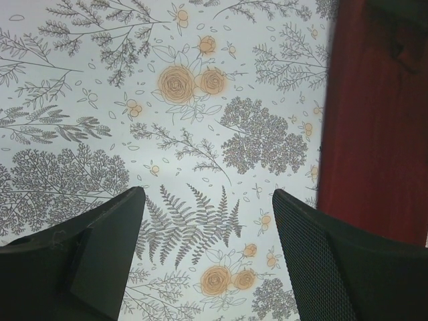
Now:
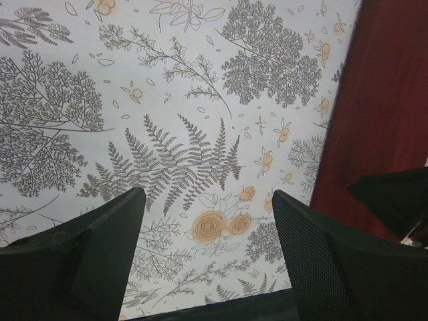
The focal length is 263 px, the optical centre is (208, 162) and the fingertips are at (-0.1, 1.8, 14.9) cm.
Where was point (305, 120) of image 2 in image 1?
[298, 184]
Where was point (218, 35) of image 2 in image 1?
[217, 123]
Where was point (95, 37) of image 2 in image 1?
[127, 132]
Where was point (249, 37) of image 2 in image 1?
[242, 123]
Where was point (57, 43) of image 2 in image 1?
[101, 137]
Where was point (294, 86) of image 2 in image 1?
[284, 157]
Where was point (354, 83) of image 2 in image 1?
[332, 152]
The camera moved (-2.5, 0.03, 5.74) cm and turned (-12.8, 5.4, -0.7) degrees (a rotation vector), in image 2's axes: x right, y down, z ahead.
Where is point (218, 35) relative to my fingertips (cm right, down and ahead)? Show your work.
Same point in image 1: (217, 123)
Lens distortion: small
Without the rotation = (217, 123) rotated by (12.8, -5.4, 0.7) degrees = (193, 60)
Disparity in x = 193 − 218 = -25 px
Pixels from centre = 193 − 208 = -15 px
Depth = (focal length × move right − pixels from centre × move ahead) ÷ disparity = (263 × (-2.5) − (-15) × 5.74) ÷ (-25) = (-657.5 − (-86.1)) ÷ (-25) = -571.4 ÷ (-25) = 22.9 cm
Right of the camera ≈ 0.8 cm
Down from the camera ≈ -11.2 cm
Offset = (right, down, depth) − fingertips = (0.8, -11.2, 22.9) − (-0.1, 1.8, 14.9) = (0.9, -13.0, 8.0) cm
Between the fingers? no
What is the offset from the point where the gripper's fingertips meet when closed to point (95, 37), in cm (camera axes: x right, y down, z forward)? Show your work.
Same point in image 1: (127, 132)
Lens distortion: small
Without the rotation = (127, 132) rotated by (12.8, -5.4, 0.7) degrees = (94, 66)
Disparity in y = 66 − 37 = 29 px
Pixels from centre = 66 − 162 = -96 px
Depth = (focal length × move down − pixels from centre × move ahead) ÷ disparity = (263 × 0.03 − (-96) × 5.74) ÷ 29 = (7.89 − (-551.04)) ÷ 29 = 558.93 ÷ 29 = 19.3 cm
Right of the camera ≈ -8.4 cm
Down from the camera ≈ -9.3 cm
Offset = (right, down, depth) − fingertips = (-8.4, -9.3, 19.3) − (-0.1, 1.8, 14.9) = (-8.3, -11.1, 4.4) cm
Between the fingers? no
